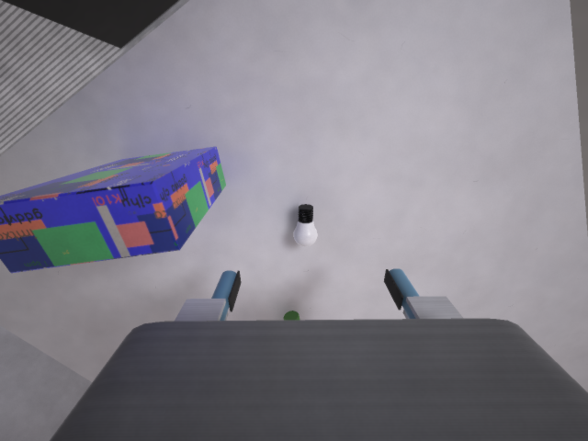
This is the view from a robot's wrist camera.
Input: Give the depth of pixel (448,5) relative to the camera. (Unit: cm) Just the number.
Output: 15.0
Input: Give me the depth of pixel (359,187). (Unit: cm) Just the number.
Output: 19.5
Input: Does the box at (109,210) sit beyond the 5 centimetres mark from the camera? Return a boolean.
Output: true
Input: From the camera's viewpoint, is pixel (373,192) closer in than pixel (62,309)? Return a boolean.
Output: true
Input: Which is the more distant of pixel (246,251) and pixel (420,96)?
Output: pixel (246,251)
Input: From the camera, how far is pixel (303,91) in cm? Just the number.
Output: 16.4
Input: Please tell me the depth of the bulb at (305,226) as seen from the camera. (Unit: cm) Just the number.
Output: 18.8
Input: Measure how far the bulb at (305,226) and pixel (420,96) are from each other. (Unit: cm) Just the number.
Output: 12.3
